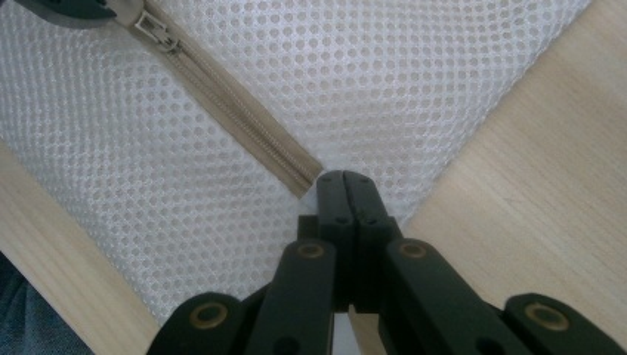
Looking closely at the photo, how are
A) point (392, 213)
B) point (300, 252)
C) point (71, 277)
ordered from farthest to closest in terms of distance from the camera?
point (71, 277) → point (392, 213) → point (300, 252)

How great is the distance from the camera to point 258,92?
114mm

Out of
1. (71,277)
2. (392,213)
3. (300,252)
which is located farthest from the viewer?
(71,277)

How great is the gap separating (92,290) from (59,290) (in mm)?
13

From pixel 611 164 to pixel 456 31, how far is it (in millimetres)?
71

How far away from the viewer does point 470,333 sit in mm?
45

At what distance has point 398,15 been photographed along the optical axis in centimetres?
11.4

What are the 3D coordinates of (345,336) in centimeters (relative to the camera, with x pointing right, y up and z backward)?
(1.0, -4.8, -9.7)

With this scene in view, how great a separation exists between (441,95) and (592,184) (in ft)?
0.201

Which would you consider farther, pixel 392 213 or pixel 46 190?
pixel 46 190

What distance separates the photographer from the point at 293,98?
11.3 centimetres

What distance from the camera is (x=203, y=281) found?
107 millimetres

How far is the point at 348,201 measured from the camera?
0.077 m

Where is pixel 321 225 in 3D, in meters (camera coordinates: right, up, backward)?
(0.002, -0.010, -0.065)

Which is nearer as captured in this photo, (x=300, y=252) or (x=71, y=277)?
(x=300, y=252)

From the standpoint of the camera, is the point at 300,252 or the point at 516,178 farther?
the point at 516,178

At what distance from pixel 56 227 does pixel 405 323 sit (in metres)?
0.134

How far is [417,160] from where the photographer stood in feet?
0.361

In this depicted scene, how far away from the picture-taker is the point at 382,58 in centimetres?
11.2

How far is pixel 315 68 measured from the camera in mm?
113

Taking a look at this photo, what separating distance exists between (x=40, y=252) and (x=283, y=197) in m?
0.100

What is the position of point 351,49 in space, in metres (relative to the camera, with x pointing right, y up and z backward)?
(0.014, 0.045, -0.113)

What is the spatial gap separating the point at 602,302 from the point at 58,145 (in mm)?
202
